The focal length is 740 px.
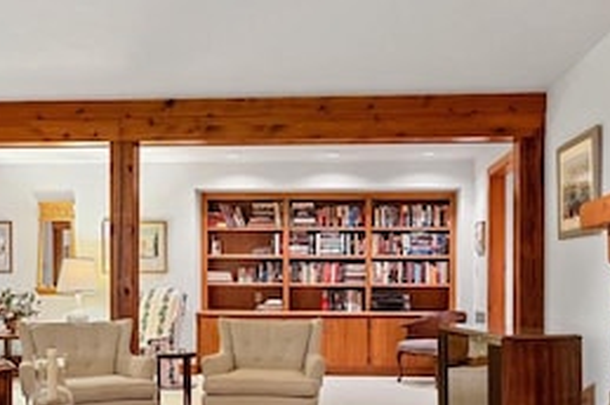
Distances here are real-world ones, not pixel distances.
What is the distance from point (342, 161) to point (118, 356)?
12.6 feet

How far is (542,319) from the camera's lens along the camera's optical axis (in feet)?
16.6

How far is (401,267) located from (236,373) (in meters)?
3.75

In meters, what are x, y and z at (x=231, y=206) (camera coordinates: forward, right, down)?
(8.55, -0.85, 0.06)

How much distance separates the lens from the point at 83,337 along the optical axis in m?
5.02

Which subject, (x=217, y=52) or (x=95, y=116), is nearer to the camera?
(x=217, y=52)

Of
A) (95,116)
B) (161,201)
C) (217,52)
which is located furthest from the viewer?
(161,201)

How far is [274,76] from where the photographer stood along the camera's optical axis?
15.7ft

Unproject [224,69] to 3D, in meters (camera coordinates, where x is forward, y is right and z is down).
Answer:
(4.63, -0.49, -0.80)

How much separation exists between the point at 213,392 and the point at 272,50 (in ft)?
7.18

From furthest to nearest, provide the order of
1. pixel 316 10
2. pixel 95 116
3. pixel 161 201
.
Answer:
pixel 161 201 → pixel 95 116 → pixel 316 10

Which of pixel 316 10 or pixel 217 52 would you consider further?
pixel 217 52

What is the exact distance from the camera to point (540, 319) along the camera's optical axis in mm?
5079

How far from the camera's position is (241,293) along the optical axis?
8.53m

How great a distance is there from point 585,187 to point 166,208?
5117mm

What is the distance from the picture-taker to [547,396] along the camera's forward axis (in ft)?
13.0

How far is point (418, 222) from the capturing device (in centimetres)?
847

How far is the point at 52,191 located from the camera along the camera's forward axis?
8344 mm

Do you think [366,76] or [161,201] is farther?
[161,201]

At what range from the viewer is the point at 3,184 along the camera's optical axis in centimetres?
837

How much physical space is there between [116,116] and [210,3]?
210 centimetres

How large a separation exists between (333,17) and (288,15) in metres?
0.22

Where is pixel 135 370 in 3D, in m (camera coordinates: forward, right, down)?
(4.84, -1.13, 1.13)
